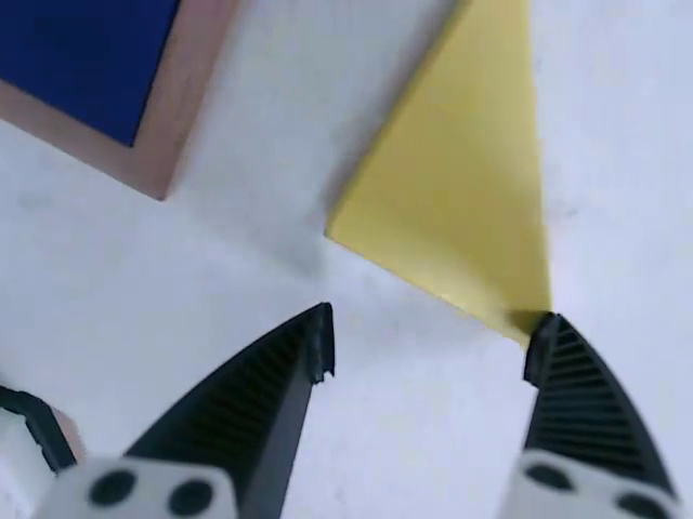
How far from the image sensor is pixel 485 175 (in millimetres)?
112

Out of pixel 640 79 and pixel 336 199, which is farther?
pixel 336 199

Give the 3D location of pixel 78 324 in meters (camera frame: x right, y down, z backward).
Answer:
(-0.086, 0.020, -0.150)

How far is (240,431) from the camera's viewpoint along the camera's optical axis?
0.284 ft

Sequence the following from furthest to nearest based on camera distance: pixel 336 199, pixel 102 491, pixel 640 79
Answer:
pixel 336 199
pixel 640 79
pixel 102 491

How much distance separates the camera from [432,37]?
0.100m

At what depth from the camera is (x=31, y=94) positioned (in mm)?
110

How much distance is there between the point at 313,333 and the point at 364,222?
3.0cm

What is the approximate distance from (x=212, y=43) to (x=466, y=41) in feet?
0.171

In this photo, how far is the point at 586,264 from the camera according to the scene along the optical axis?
12.0cm

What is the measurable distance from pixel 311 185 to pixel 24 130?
6.9cm

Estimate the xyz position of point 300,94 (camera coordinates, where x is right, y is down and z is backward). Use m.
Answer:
(-0.013, -0.036, -0.107)

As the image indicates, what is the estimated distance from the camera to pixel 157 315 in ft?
0.474

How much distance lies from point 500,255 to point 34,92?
0.115 m

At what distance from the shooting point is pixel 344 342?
0.140 m

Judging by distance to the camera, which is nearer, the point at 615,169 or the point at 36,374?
the point at 615,169

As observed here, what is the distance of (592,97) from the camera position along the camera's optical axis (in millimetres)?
103

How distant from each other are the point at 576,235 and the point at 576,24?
1.83 inches

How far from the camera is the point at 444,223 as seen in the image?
11.8 cm

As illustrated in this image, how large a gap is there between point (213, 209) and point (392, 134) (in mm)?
50

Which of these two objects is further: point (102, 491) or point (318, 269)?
point (318, 269)

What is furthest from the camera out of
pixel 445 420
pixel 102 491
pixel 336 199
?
pixel 445 420

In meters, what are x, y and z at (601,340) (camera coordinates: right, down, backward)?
(0.064, 0.021, -0.129)
